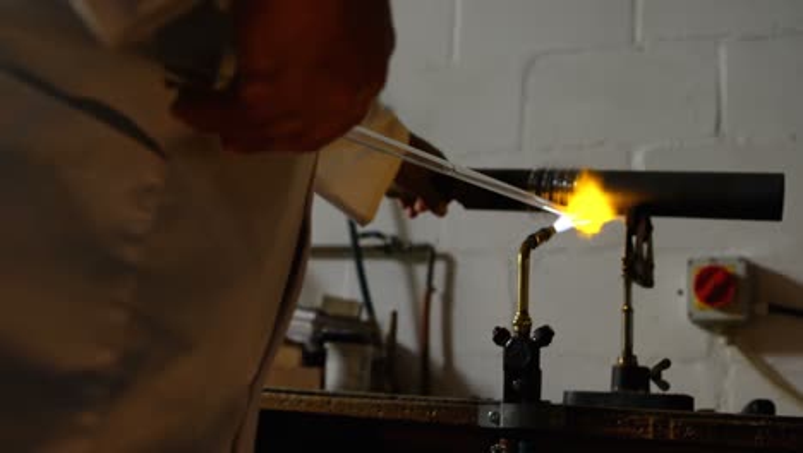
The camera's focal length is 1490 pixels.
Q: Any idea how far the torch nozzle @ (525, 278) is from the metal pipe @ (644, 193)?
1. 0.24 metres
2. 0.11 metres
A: 1
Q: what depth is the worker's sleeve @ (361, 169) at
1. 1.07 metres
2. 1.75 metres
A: 2
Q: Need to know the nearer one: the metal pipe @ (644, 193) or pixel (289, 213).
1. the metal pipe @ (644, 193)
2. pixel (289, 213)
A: 2
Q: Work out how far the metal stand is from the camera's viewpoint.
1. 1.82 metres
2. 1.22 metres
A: 1
